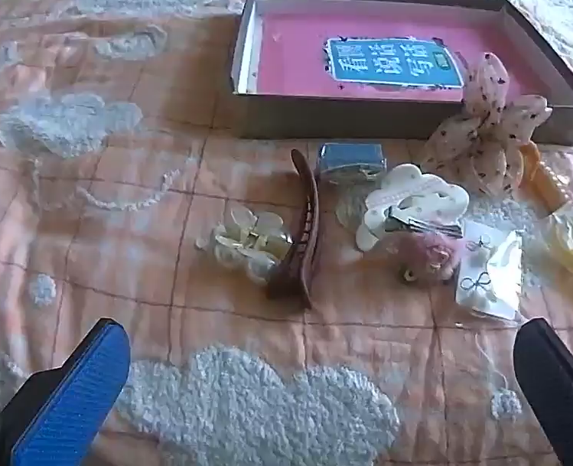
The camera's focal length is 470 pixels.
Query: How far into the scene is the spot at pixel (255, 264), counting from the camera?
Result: Roughly 11in.
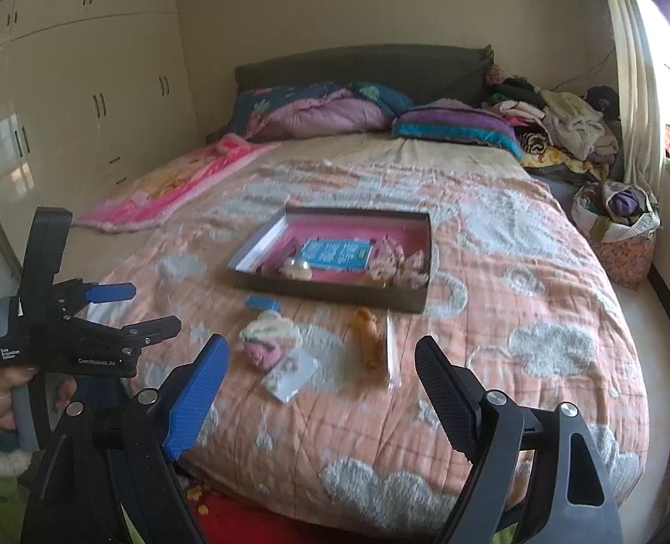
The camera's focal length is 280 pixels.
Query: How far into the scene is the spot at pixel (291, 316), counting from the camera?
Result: Roughly 15in.
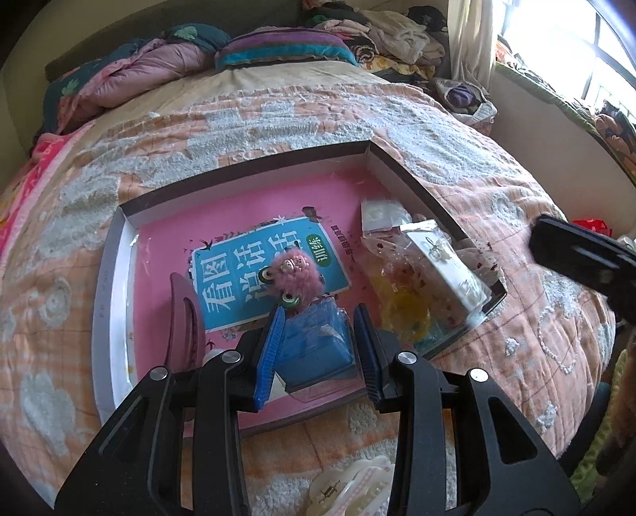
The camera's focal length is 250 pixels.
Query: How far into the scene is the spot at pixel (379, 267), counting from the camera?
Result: Roughly 7in.
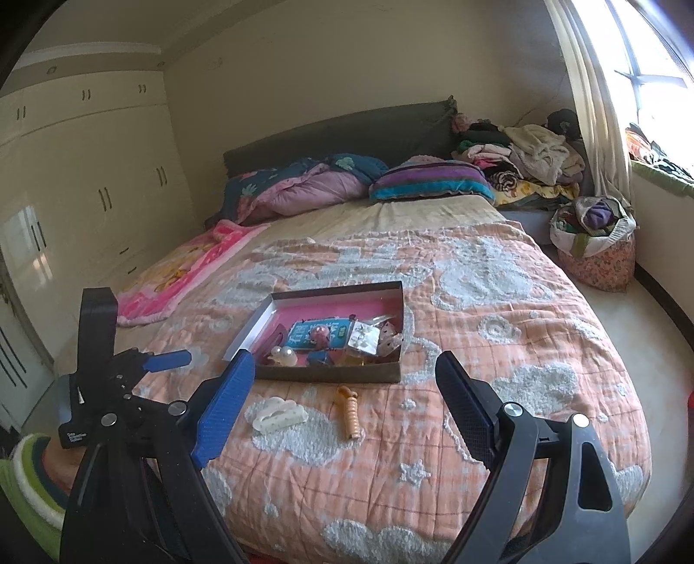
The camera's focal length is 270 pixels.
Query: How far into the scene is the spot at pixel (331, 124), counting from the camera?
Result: Roughly 79in.
